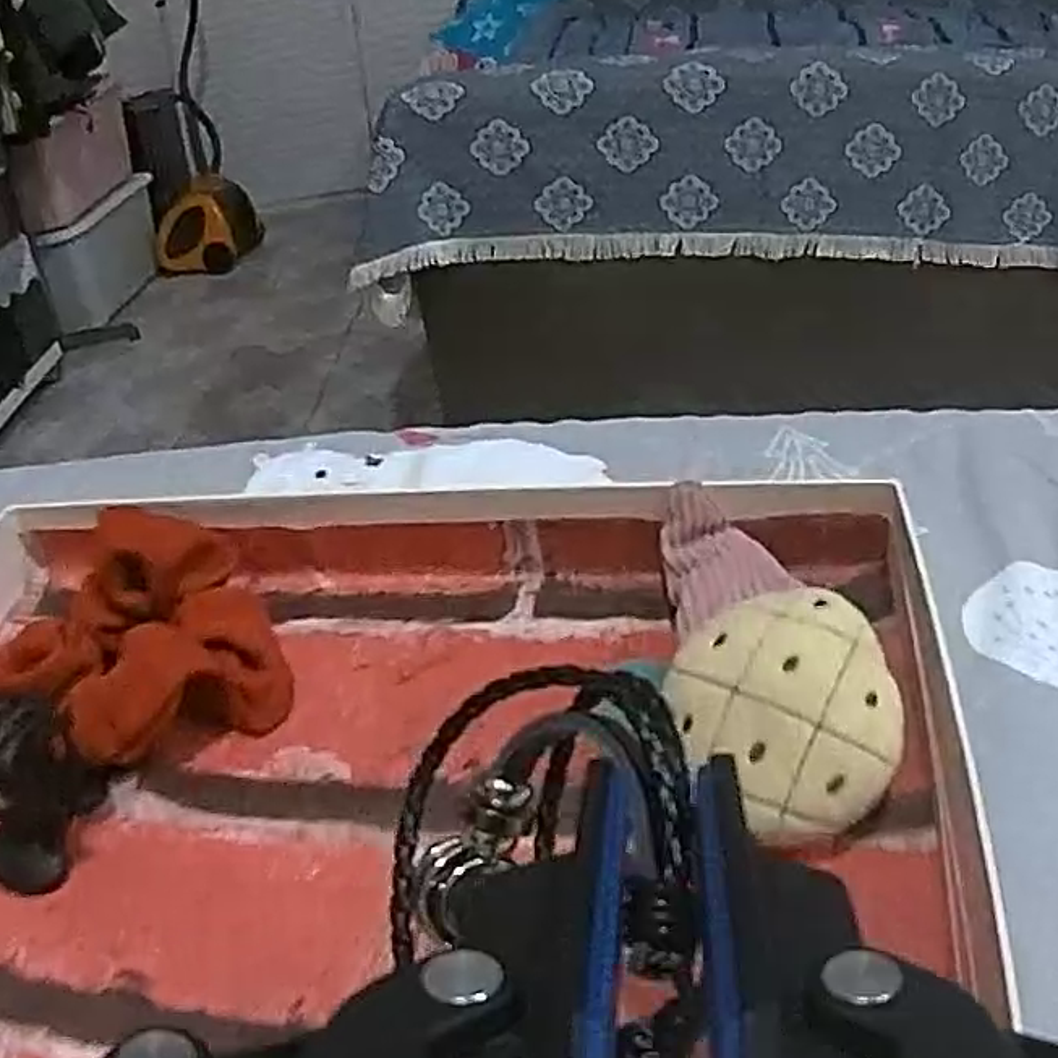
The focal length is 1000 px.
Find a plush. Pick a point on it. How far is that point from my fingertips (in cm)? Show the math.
Where the fingertips would meet: at (662, 799), depth ≈ 12.9 cm
Plush: at (781, 686), depth ≈ 22.4 cm
Forward = object depth - fingertip depth = 22.4 - 12.9 = 9.5 cm
Right of the fingertips ≈ 2.8 cm
Down from the fingertips ≈ 0.0 cm
Total distance = √(forward² + right² + down²) = √(9.5² + 2.8² + 0.0²) = 9.9 cm
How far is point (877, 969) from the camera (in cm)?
7.5
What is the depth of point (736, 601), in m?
0.270
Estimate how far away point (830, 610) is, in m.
0.236
